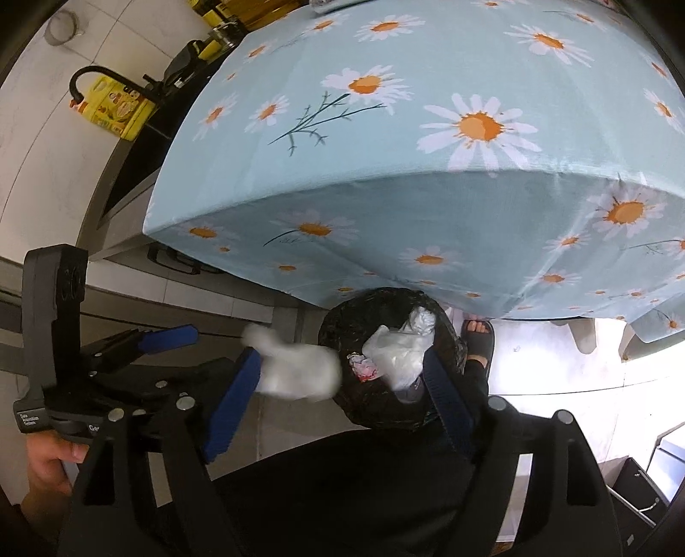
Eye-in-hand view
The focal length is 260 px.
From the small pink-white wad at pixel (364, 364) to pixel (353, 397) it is 65 mm.
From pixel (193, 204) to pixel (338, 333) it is 354 mm.
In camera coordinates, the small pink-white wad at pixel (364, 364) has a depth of 473 mm.
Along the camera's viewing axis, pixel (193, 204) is 170 mm out.
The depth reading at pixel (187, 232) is 205 mm.
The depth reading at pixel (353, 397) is 455 mm.
